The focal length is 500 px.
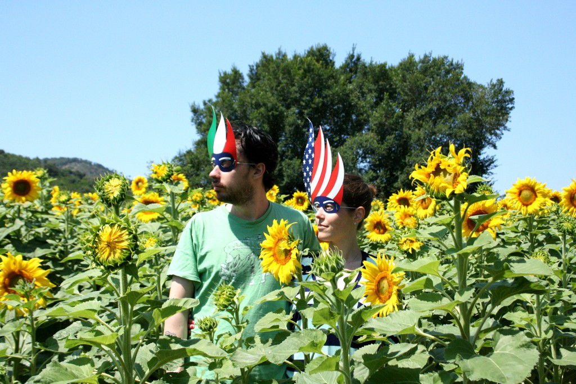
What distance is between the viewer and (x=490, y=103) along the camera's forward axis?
30.2 meters

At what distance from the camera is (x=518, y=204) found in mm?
3928

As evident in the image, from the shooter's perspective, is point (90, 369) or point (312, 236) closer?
point (90, 369)

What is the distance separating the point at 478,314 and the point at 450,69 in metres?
32.3

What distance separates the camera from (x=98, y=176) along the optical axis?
2.82 meters

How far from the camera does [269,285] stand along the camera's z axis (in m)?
2.81

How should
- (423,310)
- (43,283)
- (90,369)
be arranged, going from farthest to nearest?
(43,283) → (90,369) → (423,310)

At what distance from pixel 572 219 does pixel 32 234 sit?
465cm

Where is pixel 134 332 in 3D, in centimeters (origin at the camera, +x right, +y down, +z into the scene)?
(-84, 77, 274)

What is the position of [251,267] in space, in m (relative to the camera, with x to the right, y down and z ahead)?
(-0.20, 0.42, 2.81)

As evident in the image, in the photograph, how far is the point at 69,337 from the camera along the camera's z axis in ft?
9.37

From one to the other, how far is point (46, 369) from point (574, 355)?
2.46m

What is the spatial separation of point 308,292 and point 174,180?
9.35 feet

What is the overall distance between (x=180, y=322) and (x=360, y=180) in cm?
149

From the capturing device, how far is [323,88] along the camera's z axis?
30.2 m

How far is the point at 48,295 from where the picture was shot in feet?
8.77

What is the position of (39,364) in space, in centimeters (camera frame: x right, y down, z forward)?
(-148, 103, 298)

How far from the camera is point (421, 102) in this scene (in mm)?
31797

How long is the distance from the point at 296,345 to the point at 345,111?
29891 mm

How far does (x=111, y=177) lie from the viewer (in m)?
2.75

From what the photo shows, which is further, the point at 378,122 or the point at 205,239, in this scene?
the point at 378,122

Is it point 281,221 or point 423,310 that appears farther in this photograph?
point 281,221

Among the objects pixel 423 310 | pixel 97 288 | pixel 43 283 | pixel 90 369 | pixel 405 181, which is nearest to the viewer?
pixel 423 310
